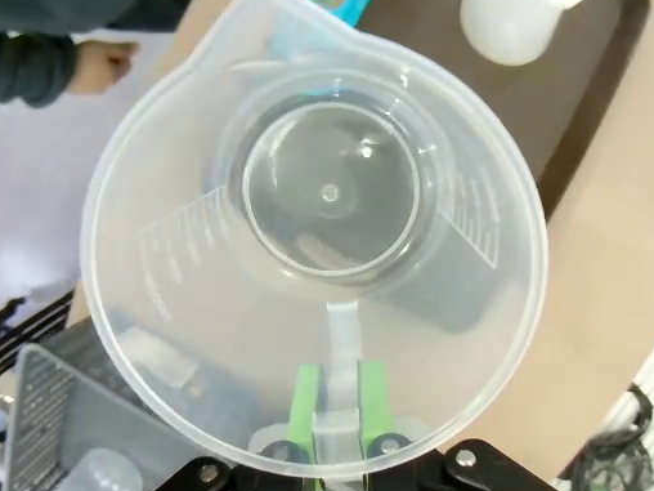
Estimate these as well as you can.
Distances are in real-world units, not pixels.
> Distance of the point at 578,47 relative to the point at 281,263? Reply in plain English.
36.3 cm
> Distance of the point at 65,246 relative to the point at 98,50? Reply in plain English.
116.1 cm
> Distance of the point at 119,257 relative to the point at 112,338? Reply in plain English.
2.0 cm
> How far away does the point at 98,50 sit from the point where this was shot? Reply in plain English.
It's roughly 51.2 cm from the lens.
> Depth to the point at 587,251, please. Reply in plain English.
Estimated at 41.1 cm.
